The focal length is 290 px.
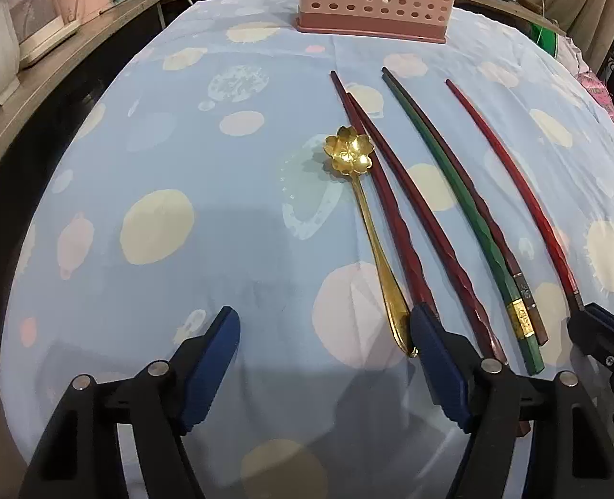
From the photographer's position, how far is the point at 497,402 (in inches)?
2.19

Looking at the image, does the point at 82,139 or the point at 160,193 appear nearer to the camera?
the point at 160,193

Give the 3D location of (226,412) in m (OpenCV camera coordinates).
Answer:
(-0.033, 0.066, 0.103)

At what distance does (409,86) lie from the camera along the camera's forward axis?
19.9 centimetres

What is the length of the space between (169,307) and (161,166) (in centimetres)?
9.3

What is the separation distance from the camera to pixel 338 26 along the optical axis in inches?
9.81

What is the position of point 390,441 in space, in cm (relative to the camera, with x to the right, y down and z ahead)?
(3.2, 7.7, 9.5)

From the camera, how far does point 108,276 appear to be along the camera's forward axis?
0.425 ft

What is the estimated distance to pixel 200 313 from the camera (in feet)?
0.401

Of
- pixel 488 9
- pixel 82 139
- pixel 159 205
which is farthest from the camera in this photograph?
pixel 488 9

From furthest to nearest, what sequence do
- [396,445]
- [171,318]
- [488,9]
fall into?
[488,9] > [171,318] > [396,445]

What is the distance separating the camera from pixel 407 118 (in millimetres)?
180

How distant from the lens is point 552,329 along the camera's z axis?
0.358 feet

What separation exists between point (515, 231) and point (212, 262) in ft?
0.536

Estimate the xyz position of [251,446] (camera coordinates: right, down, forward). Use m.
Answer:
(-0.023, 0.078, 0.096)

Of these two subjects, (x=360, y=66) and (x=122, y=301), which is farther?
(x=360, y=66)

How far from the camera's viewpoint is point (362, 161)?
0.488 feet

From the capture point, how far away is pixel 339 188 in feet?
0.498

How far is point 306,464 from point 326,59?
0.282 meters

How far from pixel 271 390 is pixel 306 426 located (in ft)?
0.067

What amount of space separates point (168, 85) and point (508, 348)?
0.306 metres

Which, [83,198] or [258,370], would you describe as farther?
[83,198]
